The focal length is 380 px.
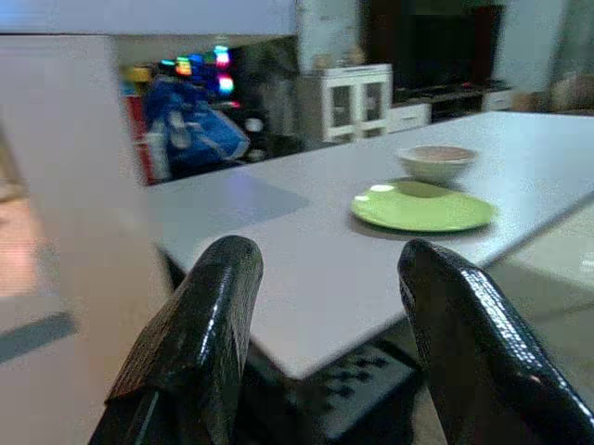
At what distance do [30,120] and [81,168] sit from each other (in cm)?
4.8

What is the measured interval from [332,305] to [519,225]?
0.325m

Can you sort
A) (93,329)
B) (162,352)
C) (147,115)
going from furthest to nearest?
(147,115), (93,329), (162,352)

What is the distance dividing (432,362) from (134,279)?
0.342m

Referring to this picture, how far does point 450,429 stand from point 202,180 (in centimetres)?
86.4

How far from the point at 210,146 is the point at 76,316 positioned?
744 millimetres

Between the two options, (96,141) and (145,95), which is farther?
(145,95)

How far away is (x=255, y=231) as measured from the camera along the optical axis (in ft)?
1.935

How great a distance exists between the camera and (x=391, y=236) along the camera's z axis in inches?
21.17

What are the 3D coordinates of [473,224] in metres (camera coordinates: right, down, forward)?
(0.247, 0.004, 0.540)

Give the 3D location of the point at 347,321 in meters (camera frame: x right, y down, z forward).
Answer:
(0.047, 0.099, 0.379)

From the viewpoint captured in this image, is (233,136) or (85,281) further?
(233,136)

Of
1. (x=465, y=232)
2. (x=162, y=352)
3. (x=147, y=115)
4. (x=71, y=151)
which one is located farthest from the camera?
(x=147, y=115)

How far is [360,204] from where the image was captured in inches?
24.70

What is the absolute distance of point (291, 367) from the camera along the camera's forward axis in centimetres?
32.8

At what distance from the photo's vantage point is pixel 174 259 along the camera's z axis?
0.526m

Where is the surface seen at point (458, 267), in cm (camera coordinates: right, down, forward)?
(3.2, 0.9, 7.7)

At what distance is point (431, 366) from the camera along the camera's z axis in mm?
86

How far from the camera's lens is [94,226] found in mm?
331

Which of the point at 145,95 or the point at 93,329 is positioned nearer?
the point at 93,329

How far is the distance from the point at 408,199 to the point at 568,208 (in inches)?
9.53

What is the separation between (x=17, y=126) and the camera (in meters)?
0.280

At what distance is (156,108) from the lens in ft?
3.201
